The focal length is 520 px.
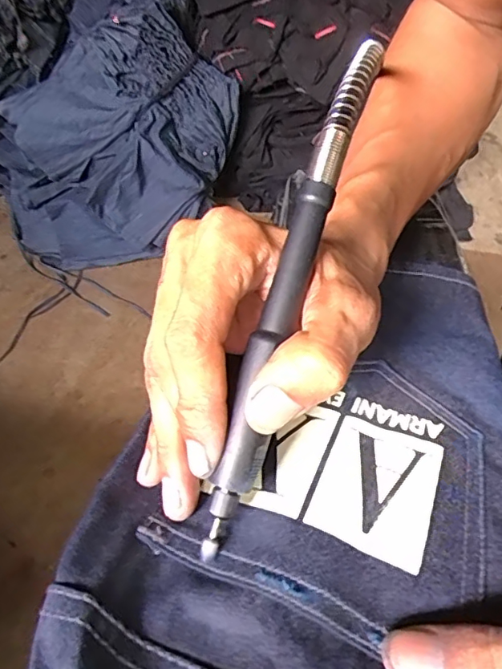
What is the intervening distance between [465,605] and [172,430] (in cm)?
12.2

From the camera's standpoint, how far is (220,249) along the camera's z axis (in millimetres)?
188

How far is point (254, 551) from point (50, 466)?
1225 millimetres

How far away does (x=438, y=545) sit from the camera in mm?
191

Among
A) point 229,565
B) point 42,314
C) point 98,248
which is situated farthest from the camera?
point 98,248

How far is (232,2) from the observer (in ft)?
5.504

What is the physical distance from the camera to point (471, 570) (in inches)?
7.27

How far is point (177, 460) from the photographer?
0.661 feet

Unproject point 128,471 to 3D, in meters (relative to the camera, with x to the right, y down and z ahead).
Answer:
(-0.051, 0.057, 0.217)

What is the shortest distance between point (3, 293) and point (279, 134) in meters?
1.166

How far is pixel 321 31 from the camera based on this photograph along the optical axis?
1.578m

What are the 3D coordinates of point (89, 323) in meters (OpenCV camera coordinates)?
(-0.517, -0.035, 1.647)

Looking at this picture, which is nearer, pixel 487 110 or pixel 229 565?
pixel 229 565

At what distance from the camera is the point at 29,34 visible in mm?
1997

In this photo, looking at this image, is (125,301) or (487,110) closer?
(487,110)

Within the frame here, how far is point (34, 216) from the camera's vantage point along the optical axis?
1888 millimetres

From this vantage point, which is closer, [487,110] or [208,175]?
[487,110]

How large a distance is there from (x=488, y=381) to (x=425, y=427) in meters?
0.046

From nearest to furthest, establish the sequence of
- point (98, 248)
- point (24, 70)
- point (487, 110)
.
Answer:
point (487, 110)
point (98, 248)
point (24, 70)

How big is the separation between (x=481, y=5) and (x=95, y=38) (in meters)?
1.864

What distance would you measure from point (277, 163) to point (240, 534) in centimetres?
199.4

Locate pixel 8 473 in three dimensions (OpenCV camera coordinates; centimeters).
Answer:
(-58.7, 33.7, 124.8)

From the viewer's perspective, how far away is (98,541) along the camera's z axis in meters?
0.191
